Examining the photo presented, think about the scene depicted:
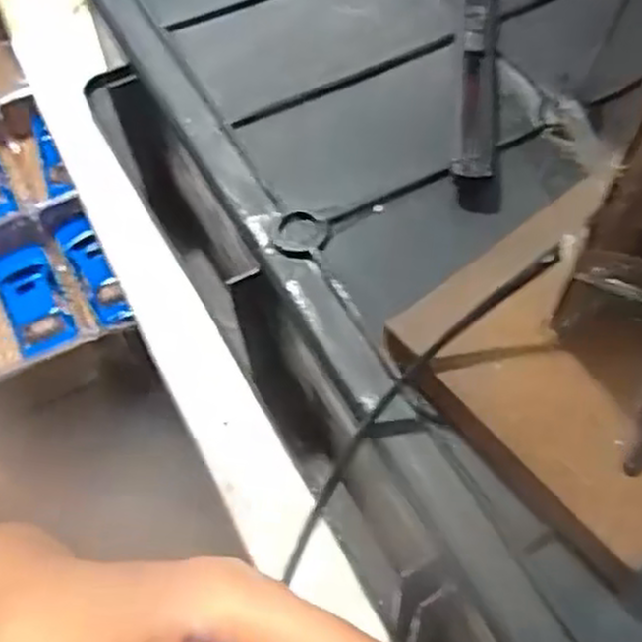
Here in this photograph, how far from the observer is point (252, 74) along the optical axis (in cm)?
32.9

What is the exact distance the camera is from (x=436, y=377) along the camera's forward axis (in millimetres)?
230

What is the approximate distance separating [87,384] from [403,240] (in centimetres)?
42.4

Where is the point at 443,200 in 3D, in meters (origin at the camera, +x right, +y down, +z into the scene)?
(0.046, -0.045, 0.289)

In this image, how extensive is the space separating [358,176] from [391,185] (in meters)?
0.013

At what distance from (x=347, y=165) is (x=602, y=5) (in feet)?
0.476

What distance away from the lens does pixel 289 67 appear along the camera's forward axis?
33.0 cm

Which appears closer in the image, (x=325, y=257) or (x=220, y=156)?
(x=325, y=257)

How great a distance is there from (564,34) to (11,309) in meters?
0.500

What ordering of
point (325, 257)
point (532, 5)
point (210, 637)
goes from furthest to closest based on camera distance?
point (532, 5) > point (325, 257) > point (210, 637)

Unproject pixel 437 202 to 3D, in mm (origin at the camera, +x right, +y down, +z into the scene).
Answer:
(44, -45, 289)

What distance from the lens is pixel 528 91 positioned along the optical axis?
1.039 ft

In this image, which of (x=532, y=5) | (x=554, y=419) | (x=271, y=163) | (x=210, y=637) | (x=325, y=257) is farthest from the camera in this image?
(x=532, y=5)

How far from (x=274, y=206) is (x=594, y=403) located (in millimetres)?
137

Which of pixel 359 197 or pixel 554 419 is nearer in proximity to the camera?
pixel 554 419

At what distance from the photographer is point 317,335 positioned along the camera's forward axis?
26.5 centimetres

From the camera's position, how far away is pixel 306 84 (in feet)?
1.067

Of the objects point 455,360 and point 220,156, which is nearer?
point 455,360

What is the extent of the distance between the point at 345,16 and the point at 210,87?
0.242 ft

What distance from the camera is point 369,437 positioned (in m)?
0.242

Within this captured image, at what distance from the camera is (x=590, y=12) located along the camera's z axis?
337 millimetres

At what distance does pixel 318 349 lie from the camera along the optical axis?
0.266 meters

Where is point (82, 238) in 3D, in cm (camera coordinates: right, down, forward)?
(-20.6, -7.1, 68.6)
